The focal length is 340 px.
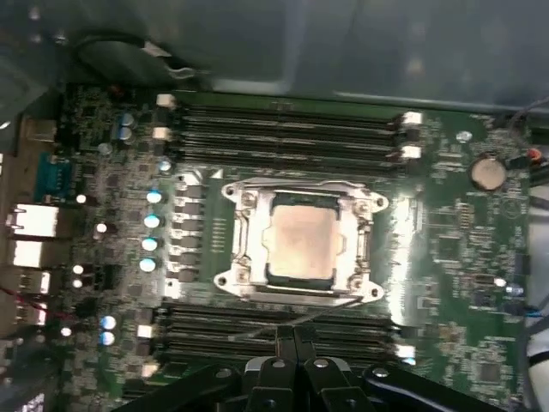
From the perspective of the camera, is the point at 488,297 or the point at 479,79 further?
the point at 488,297

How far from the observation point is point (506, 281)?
0.213 meters

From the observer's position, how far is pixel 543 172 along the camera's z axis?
0.226 meters

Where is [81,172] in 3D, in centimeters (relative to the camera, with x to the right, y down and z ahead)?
(-12.3, -2.5, 21.7)

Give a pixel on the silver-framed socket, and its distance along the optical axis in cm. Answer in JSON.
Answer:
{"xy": [364, 246], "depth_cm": 21.0}

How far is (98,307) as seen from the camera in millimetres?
210

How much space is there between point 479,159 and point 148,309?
0.730ft

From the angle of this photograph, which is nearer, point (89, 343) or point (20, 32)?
point (20, 32)

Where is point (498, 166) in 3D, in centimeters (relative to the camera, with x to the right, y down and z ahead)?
(14.2, -2.8, 21.2)

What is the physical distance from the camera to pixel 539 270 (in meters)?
0.228

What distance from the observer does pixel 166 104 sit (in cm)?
20.1

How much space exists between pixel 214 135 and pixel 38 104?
0.342 ft

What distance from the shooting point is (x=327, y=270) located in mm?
206

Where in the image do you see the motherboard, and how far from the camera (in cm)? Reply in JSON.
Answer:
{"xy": [455, 206], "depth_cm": 21.6}

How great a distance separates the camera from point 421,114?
22.0 cm

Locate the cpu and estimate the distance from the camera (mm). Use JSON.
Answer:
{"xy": [299, 243], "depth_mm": 207}

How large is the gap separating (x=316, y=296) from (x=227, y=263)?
0.059 metres

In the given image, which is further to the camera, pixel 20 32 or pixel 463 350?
pixel 463 350

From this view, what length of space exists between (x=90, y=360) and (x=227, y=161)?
15.1 cm

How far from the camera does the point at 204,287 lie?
212mm
